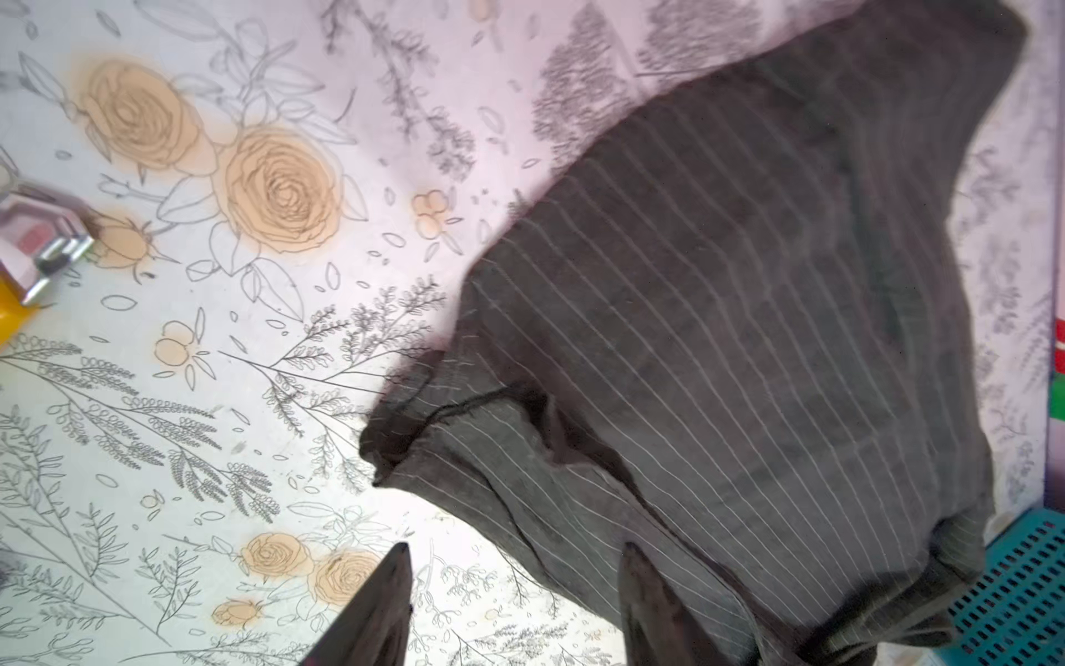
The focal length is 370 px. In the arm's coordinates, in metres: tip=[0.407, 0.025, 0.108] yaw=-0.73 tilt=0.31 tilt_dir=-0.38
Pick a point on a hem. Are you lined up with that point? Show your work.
Hem: at (439, 416)
Going straight down, the gripper lands at: (466, 415)
Offset right in the image ≈ -0.011 m
Offset up in the image ≈ -0.002 m
Image right, in the arm's axes = (cos(yaw), sin(yaw)) = (cos(-0.73), sin(-0.73)) = (0.745, -0.667)
Image up, in the arm's axes = (-sin(yaw), cos(yaw)) = (0.667, 0.745)
Move = offset right × image right + offset up × image up = -0.011 × (0.745, -0.667) + (-0.002) × (0.667, 0.745) = (-0.010, 0.006) m
Goal = tip + move = (0.407, 0.025) + (-0.010, 0.006) = (0.397, 0.031) m
Length of the move = √((-0.010)² + 0.006²) = 0.012 m
Lined up (within 0.02 m)? 0.012 < 0.02, so yes
